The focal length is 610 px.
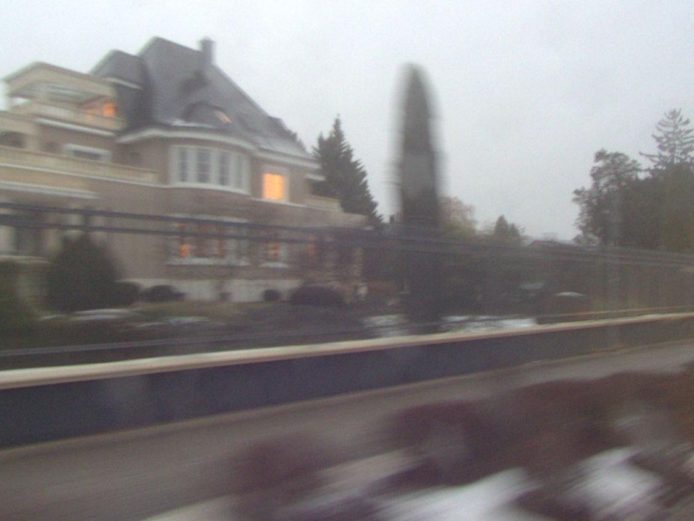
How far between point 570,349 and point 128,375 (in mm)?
8734

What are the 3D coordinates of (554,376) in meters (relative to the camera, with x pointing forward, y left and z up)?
(8.79, -2.94, -1.59)

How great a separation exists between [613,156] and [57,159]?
3150 cm

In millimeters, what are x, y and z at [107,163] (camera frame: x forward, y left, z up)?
(25750, 10151, 3940)

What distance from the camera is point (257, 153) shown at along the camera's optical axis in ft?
104

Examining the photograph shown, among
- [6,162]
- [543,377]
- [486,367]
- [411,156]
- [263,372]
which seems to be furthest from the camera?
[6,162]

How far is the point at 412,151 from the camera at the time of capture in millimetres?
10627

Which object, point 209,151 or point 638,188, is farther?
point 638,188

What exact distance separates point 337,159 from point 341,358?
206 feet

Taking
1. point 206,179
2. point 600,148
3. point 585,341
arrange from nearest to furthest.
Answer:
point 585,341 < point 206,179 < point 600,148

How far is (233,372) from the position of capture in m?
6.29

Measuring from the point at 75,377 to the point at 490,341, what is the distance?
643cm

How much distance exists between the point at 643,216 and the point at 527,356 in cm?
2884

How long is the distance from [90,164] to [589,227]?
27.8m

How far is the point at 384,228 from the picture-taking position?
8130mm

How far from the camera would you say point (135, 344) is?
568 cm

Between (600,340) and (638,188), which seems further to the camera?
(638,188)

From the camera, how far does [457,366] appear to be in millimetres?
9047

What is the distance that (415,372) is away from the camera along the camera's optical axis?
8348 mm

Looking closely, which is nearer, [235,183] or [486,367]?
[486,367]

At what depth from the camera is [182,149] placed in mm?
28250

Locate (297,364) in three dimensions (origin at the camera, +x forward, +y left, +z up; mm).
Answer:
(6878, 561, -1132)

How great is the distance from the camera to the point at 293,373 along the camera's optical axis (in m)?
6.90
